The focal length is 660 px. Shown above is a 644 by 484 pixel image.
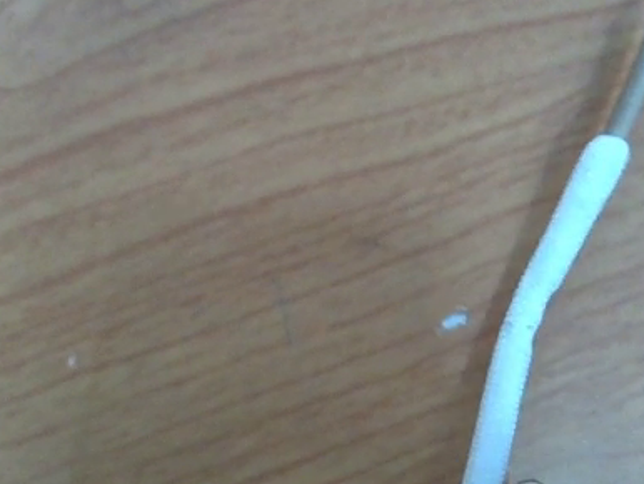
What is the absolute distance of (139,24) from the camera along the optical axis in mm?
98

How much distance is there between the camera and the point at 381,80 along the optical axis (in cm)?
9.8

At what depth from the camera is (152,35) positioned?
9.8 cm

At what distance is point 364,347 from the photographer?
0.318 ft

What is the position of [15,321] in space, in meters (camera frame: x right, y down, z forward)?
(-0.047, 0.012, 0.096)

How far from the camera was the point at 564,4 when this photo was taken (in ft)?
0.323

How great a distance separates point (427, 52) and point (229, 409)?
6.0 cm

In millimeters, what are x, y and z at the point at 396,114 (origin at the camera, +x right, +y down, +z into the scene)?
(11, -18, 98)

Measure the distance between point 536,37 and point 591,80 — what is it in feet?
0.033

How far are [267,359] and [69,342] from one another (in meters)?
0.030

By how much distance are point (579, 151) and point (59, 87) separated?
3.03 inches

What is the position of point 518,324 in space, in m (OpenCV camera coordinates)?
(0.028, 0.012, 0.097)

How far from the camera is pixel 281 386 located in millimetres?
96

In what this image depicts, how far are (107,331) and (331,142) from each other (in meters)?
0.044

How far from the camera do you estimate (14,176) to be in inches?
3.81

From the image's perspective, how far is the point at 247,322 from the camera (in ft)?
0.317

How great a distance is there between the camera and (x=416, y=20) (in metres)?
0.098

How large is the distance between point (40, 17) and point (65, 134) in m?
0.018
